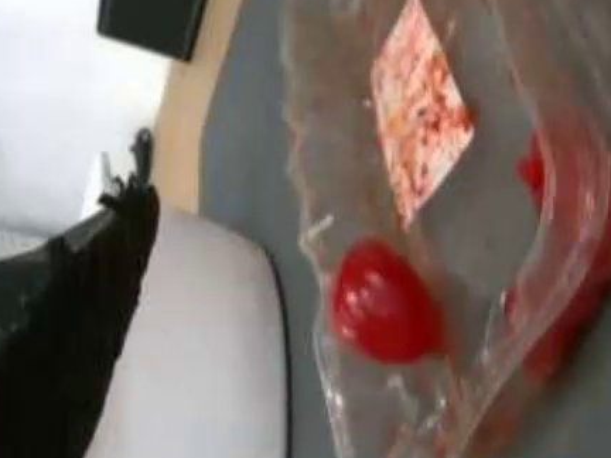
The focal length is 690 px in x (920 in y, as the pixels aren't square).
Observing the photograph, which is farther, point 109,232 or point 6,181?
point 6,181

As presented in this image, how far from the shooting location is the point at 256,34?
469mm

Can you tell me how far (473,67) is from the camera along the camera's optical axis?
7.95 inches

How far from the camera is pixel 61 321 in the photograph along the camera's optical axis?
0.097 m

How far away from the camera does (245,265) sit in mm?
342

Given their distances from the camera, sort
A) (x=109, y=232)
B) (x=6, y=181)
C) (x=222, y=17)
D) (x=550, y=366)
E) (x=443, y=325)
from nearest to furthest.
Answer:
(x=109, y=232) → (x=550, y=366) → (x=443, y=325) → (x=222, y=17) → (x=6, y=181)

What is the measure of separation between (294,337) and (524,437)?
0.169 meters

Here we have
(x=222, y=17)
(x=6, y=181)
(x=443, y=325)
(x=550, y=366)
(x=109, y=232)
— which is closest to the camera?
(x=109, y=232)

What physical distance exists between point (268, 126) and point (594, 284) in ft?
0.950

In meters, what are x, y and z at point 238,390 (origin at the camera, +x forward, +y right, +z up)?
(0.298, -0.027, -0.051)

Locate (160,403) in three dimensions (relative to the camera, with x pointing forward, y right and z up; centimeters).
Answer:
(27.8, -5.5, -5.1)

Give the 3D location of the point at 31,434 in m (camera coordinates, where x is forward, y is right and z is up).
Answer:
(0.089, -0.033, -0.019)

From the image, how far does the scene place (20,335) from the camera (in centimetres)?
8.9

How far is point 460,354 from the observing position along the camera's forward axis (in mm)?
188

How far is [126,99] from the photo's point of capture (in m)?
0.929

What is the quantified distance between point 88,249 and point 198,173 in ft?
1.635

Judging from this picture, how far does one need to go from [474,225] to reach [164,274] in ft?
0.509

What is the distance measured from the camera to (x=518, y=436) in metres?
0.169

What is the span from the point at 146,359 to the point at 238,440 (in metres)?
0.045

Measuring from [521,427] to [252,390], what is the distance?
0.156m

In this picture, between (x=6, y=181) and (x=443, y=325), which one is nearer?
(x=443, y=325)

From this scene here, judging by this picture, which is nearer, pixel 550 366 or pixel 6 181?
pixel 550 366

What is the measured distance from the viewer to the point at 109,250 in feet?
0.365
